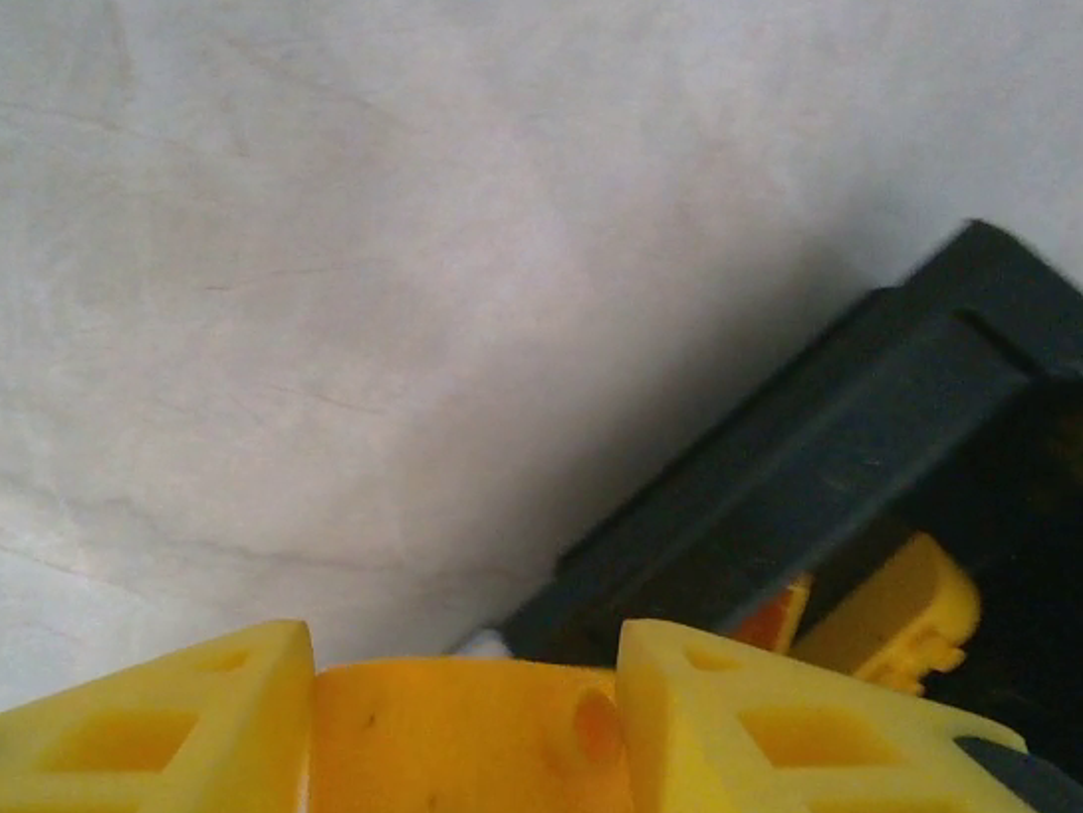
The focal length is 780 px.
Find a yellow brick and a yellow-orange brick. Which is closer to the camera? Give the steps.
Yellow brick: pixel (899, 611), depth ≈ 22.7 cm
Yellow-orange brick: pixel (455, 760), depth ≈ 7.5 cm
Depths: 7.5 < 22.7
Answer: yellow-orange brick
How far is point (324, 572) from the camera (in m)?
0.165
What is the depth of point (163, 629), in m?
0.158
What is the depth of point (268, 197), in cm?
12.0
